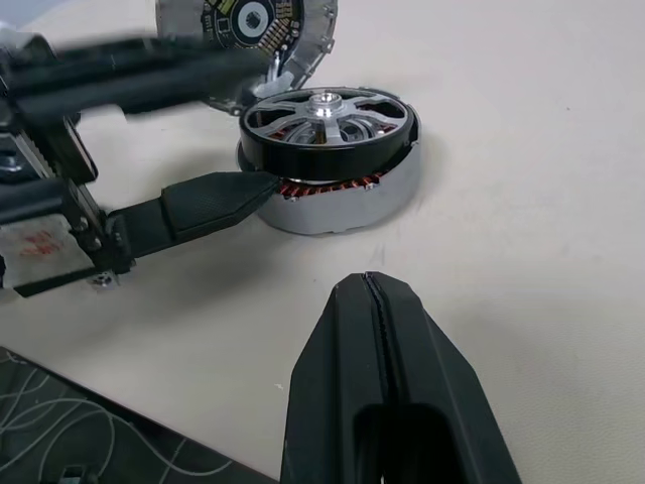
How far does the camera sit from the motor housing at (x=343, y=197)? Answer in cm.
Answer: Estimated at 17.5cm.
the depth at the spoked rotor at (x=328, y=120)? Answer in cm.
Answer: The depth is 19.2cm.
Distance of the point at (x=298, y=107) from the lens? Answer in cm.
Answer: 20.4cm.
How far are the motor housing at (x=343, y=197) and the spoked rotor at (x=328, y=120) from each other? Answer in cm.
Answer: It comes to 4.3cm.
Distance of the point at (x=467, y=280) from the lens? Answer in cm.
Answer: The depth is 16.3cm.
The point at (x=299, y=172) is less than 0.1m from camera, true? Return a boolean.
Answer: False
